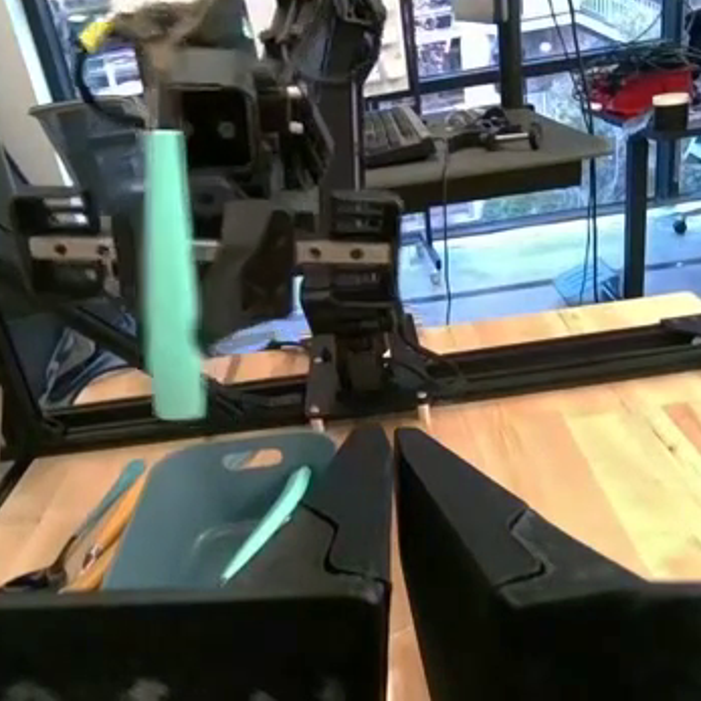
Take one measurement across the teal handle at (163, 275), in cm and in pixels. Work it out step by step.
Physical size ≈ 1.9 cm
Edge pixels: (142, 277), (194, 273)
Size in pixels = √((194 − 142)² + (277 − 273)²) = 52 px
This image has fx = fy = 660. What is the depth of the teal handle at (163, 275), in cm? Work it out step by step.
Depth = focal length × physical size / size in pixels = 660 × 1.9 / 52 = 24.1 cm
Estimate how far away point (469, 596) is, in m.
0.066
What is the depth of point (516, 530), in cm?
6.9
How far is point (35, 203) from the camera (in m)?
0.307
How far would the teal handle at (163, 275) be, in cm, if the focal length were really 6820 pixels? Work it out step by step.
Depth = focal length × physical size / size in pixels = 6820 × 1.9 / 52 = 249.2 cm
